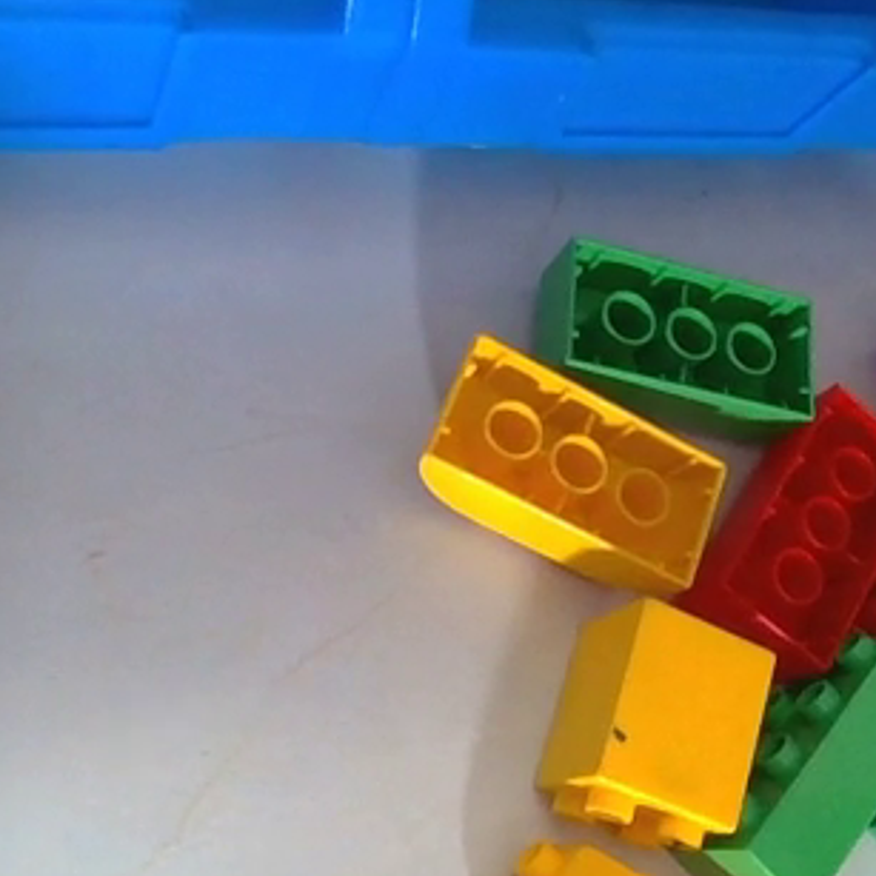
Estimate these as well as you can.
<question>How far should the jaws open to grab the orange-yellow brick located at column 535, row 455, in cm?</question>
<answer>Approximately 3.6 cm</answer>
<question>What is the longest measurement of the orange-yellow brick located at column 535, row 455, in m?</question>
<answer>Approximately 0.063 m</answer>
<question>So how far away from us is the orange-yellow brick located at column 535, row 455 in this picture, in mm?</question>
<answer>Approximately 237 mm</answer>
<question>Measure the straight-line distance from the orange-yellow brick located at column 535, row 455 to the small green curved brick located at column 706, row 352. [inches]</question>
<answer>Approximately 2.0 in</answer>
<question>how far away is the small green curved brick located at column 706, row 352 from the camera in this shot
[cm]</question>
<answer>Approximately 25.7 cm</answer>
